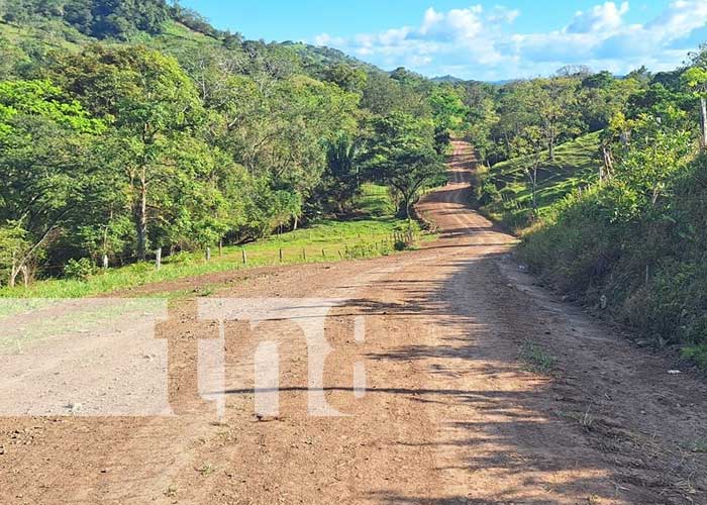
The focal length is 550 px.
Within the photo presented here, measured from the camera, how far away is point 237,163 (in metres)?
42.3

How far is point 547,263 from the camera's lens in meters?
15.1

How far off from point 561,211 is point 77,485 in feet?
57.2

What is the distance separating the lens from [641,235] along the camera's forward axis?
408 inches

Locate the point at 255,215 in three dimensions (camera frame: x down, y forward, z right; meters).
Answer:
(-2.57, 38.12, -6.86)

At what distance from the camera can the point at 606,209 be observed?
11.3 metres

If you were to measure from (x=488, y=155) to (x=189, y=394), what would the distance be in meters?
61.9

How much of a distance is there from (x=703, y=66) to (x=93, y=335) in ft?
86.4

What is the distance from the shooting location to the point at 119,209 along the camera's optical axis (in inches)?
930

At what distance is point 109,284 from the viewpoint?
1574 centimetres

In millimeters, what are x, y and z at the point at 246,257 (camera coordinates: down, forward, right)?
(242, 29172, -5679)

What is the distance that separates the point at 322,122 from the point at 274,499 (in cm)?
5312

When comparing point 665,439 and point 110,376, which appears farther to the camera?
point 110,376

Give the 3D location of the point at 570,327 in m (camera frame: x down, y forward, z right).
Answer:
(1.22, 8.88, 3.52)

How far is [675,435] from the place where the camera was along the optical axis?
476cm

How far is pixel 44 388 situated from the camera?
230 inches

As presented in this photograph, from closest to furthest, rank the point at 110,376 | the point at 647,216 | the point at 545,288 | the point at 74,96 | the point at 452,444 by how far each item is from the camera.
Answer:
the point at 452,444
the point at 110,376
the point at 647,216
the point at 545,288
the point at 74,96

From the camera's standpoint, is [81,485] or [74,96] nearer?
[81,485]

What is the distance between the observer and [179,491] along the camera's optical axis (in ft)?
12.1

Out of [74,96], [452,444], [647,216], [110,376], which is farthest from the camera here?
[74,96]

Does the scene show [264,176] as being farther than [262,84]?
No

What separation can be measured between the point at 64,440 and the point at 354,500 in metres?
2.59

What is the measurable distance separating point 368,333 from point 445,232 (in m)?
29.3
